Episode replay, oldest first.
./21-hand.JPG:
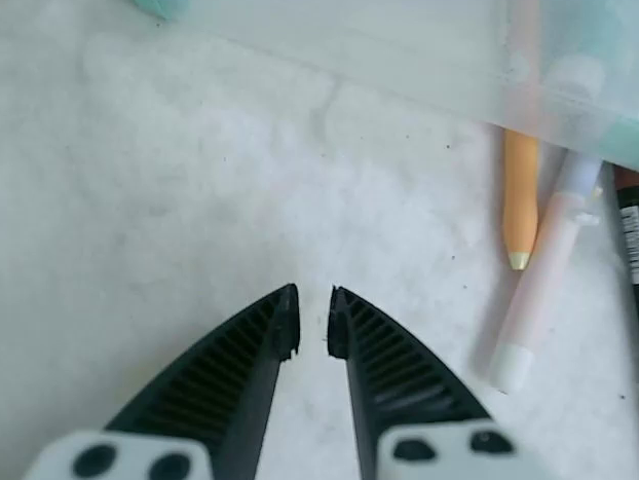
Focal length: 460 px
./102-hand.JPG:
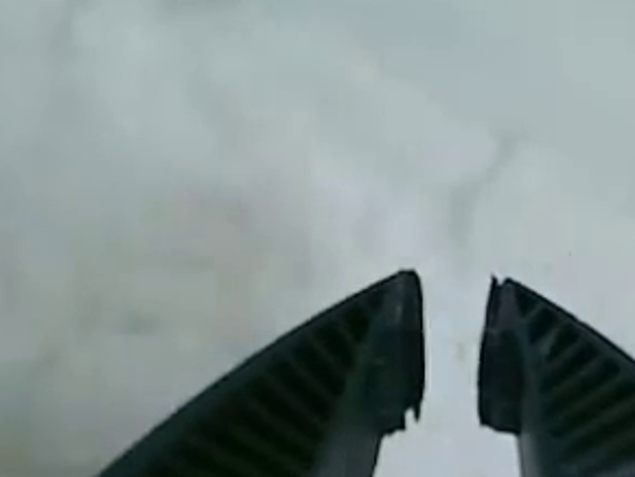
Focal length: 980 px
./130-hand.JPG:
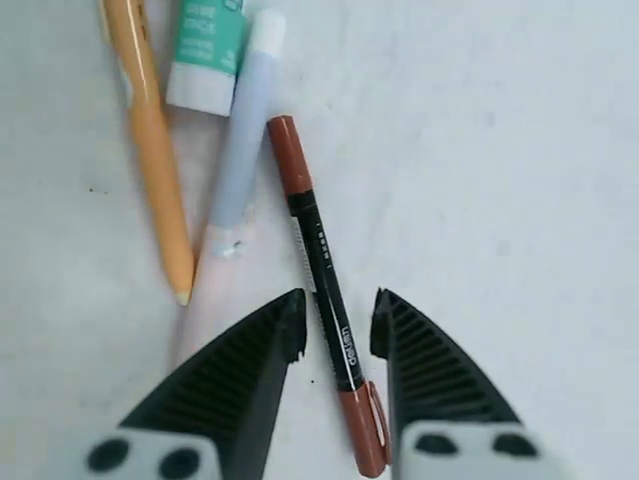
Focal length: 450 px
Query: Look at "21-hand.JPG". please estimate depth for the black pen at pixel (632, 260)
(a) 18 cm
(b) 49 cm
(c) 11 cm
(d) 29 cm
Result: a
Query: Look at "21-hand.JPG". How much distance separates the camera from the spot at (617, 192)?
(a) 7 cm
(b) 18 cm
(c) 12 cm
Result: b
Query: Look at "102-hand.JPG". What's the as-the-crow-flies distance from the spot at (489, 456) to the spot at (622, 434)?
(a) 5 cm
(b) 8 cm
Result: b
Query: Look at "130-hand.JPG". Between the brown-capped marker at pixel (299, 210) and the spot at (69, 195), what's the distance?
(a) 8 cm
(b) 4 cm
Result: a
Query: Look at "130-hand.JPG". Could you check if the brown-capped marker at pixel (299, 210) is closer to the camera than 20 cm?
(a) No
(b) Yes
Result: b
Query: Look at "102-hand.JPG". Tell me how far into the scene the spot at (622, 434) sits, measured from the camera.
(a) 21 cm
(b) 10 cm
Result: b
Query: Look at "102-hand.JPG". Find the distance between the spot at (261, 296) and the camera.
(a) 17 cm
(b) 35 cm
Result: a
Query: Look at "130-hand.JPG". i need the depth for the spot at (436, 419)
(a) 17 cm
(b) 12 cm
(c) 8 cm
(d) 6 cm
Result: c
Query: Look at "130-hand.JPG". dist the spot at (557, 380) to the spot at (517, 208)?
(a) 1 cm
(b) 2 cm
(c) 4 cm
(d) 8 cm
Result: d
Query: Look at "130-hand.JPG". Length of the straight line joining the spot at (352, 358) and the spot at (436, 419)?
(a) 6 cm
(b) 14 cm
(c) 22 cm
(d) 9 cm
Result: d
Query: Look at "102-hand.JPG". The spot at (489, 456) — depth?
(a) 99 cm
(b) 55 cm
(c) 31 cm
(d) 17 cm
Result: d
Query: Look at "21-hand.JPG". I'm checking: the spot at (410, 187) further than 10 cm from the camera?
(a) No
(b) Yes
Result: b
